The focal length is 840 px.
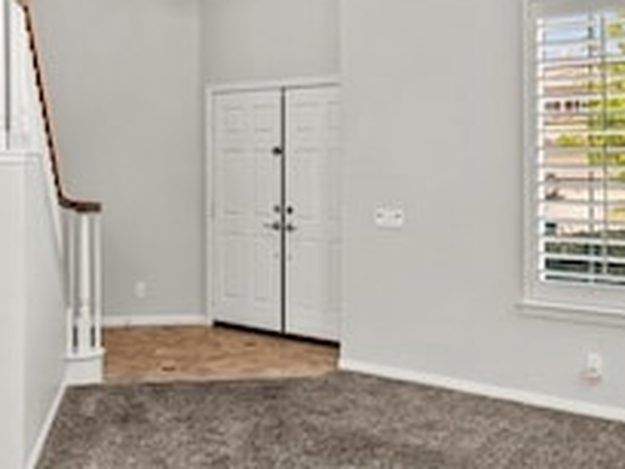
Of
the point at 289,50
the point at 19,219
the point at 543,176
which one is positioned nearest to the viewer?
the point at 19,219

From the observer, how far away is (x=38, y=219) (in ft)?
12.7

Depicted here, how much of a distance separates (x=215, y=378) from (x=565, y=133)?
2570mm

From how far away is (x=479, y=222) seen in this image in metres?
5.06

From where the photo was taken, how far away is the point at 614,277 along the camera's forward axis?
4.63 meters

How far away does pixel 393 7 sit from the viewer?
5281 millimetres

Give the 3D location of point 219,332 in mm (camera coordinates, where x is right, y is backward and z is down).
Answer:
(-785, -6974, 783)

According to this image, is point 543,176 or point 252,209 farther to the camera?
point 252,209

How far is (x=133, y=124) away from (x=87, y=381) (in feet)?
8.88

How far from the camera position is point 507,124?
16.1 feet

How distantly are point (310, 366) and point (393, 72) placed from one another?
2049mm

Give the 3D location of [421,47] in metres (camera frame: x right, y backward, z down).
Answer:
(0.66, -5.19, -1.17)

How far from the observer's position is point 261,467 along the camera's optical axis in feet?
12.7

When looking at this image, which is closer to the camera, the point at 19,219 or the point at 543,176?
the point at 19,219

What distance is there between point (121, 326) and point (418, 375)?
9.39ft

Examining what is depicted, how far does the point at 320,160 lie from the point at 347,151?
0.97 metres

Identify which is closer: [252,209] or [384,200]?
[384,200]

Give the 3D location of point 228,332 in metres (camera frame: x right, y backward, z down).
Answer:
(-0.71, -6.99, 0.78)

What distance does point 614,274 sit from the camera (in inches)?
182

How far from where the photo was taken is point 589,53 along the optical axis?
181 inches

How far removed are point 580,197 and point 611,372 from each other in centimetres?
93

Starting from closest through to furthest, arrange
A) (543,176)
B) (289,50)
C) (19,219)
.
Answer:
(19,219) < (543,176) < (289,50)

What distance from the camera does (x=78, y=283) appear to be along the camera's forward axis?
16.7 ft
